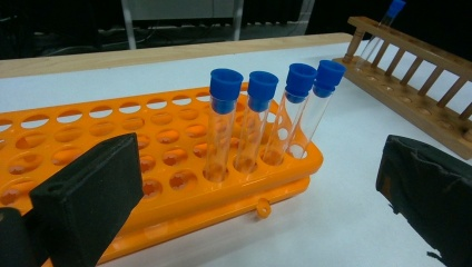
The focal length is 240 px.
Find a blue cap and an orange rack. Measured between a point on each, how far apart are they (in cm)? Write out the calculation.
Blue cap: pixel (263, 80), depth: about 13.4 cm
Orange rack: pixel (48, 135), depth: about 17.4 cm
Difference in the image plane: about 15.4 cm
Depth difference = 17.4 - 13.4 = 4.0 cm
Distance = sqrt(difference in the image plane^2 + depth difference^2) = sqrt(15.4^2 + 4.0^2) = 15.9 cm
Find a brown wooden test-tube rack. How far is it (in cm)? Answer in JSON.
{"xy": [446, 125], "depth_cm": 31.2}
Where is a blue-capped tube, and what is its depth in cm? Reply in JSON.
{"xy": [226, 78], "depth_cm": 12.4}
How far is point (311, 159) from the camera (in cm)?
18.6
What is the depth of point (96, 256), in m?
0.063
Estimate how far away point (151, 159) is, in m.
0.170
